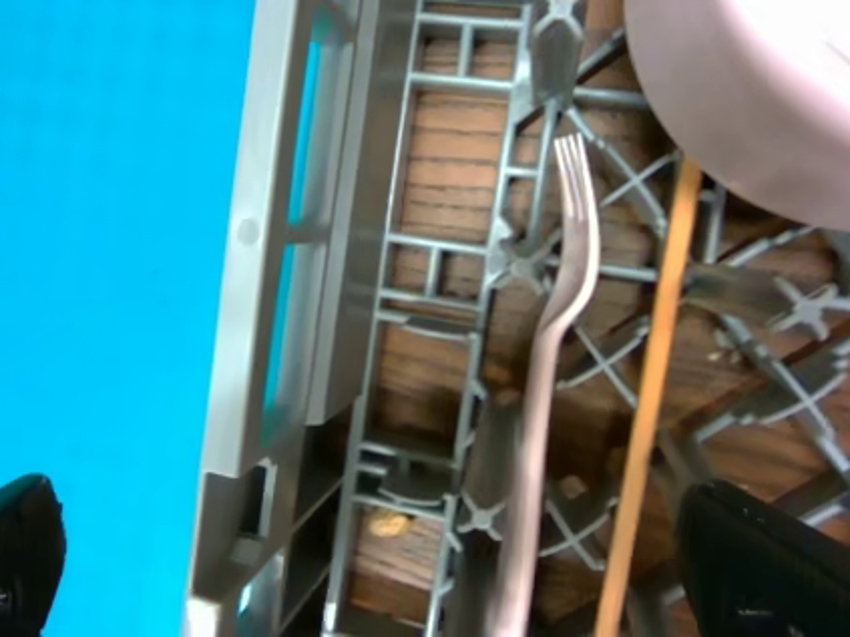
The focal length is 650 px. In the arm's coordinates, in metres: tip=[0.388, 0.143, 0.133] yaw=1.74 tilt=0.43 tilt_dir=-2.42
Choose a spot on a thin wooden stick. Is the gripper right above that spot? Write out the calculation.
Thin wooden stick: pixel (672, 302)
Going straight down, the gripper lands at: (462, 349)
Offset right in the picture ≈ 0.061 m
Offset up in the picture ≈ 0.021 m
Picture right, in the arm's axes = (cos(yaw), sin(yaw)) = (cos(1.74), sin(1.74)) = (-0.168, 0.986)
Picture up, in the arm's axes = (-sin(yaw), cos(yaw)) = (-0.986, -0.168)
Move = offset right · picture right + offset up · picture up = 0.061 · (-0.168, 0.986) + 0.021 · (-0.986, -0.168) = (-0.031, 0.057) m
Goal = tip + move = (0.388, 0.143) + (-0.031, 0.057) = (0.357, 0.200) m
Length of the move = √((-0.031)² + 0.057²) = 0.065 m
Lined up (within 0.02 m)? 0.065 ≥ 0.02, so no
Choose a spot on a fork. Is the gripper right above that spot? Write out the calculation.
Fork: pixel (579, 262)
Going straight down, the gripper lands at: (462, 349)
Offset right in the picture ≈ 0.036 m
Offset up in the picture ≈ 0.032 m
Picture right, in the arm's axes = (cos(yaw), sin(yaw)) = (cos(1.74), sin(1.74)) = (-0.168, 0.986)
Picture up, in the arm's axes = (-sin(yaw), cos(yaw)) = (-0.986, -0.168)
Move = offset right · picture right + offset up · picture up = 0.036 · (-0.168, 0.986) + 0.032 · (-0.986, -0.168) = (-0.038, 0.030) m
Goal = tip + move = (0.388, 0.143) + (-0.038, 0.030) = (0.350, 0.173) m
Length of the move = √((-0.038)² + 0.030²) = 0.048 m
Lined up (within 0.02 m)? 0.048 ≥ 0.02, so no
